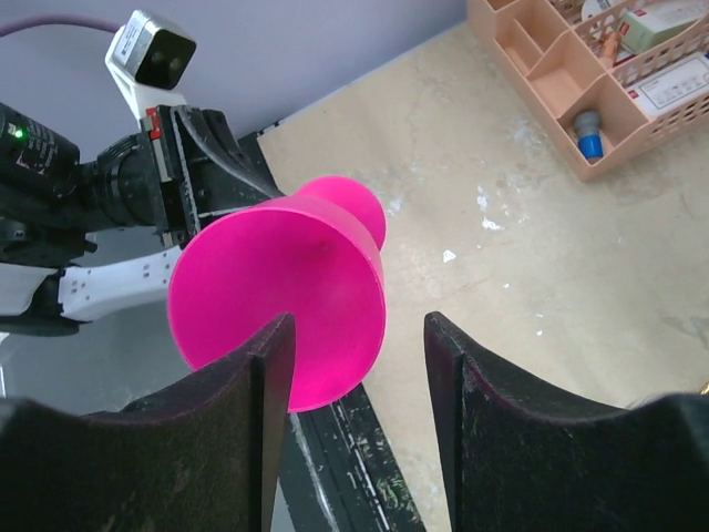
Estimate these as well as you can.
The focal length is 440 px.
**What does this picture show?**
Two black gripper fingers point towards a bright pink cup-like object held by a robot arm, above a worn pale surface with a peach plastic organiser in the corner.

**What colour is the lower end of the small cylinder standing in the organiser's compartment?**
Blue

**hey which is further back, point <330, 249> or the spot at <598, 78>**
The spot at <598, 78>

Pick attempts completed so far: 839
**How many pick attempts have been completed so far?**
839 pick attempts

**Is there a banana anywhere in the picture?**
No, there isn't

